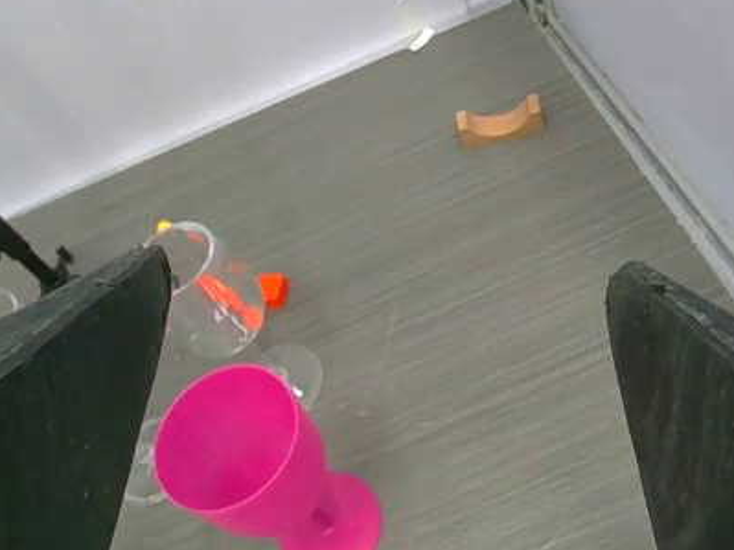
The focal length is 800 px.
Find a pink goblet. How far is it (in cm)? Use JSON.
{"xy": [212, 449], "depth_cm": 47.0}
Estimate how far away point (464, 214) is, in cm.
68.8
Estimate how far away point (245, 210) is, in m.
0.77
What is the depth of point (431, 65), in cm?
82.4
